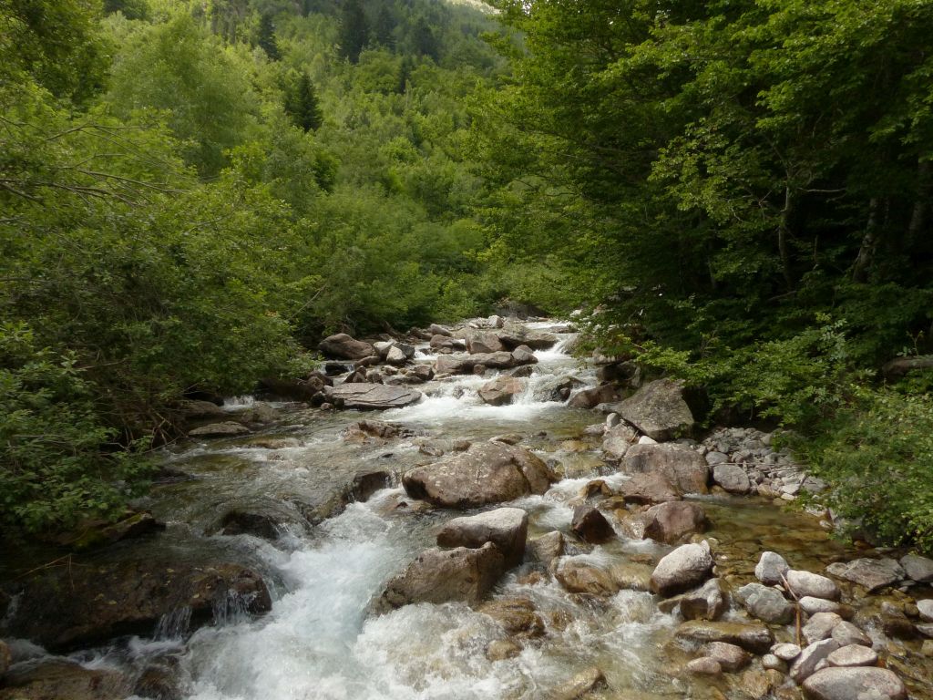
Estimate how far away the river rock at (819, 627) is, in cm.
452.3
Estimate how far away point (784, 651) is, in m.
4.340
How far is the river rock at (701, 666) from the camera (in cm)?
432.4
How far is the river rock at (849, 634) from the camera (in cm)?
435.2
